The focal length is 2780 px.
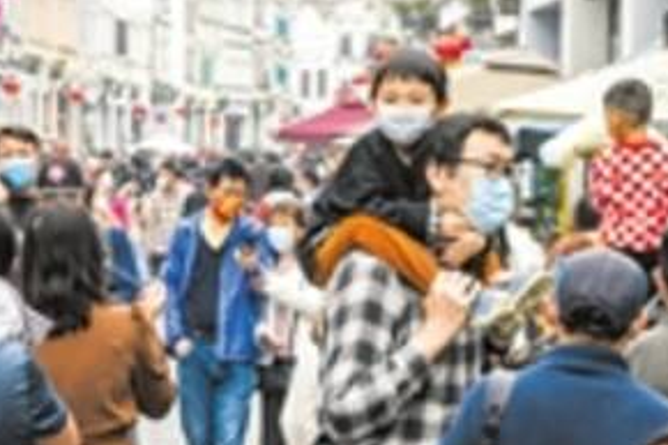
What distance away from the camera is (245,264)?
15.3 m

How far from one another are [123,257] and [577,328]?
24.1 ft

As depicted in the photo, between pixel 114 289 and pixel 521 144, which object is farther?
pixel 521 144

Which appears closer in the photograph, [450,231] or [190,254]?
[450,231]

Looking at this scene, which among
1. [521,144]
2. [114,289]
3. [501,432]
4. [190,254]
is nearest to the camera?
[501,432]

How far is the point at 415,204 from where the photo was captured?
713 centimetres

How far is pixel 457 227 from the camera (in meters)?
7.05

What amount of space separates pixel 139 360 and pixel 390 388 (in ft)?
7.33

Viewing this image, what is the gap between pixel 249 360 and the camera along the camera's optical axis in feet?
49.0

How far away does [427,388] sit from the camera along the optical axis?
7.10 metres

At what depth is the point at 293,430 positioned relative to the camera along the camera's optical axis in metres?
8.39

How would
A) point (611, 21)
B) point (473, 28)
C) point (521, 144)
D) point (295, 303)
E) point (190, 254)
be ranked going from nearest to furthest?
1. point (295, 303)
2. point (190, 254)
3. point (521, 144)
4. point (611, 21)
5. point (473, 28)

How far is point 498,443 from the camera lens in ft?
19.6

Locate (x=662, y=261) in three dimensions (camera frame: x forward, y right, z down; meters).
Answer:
(8.06, 0.94, 0.11)

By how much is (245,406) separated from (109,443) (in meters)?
6.29

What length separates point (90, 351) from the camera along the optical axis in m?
8.83

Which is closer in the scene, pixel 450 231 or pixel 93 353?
pixel 450 231

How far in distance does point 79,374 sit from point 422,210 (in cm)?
207

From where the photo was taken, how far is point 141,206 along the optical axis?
36.1 metres

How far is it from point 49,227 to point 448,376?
2137mm

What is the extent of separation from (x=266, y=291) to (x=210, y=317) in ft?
2.27

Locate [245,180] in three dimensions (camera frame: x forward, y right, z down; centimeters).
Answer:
(1577, -50, -24)

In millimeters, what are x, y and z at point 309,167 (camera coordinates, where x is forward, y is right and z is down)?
(46206, -402, -918)
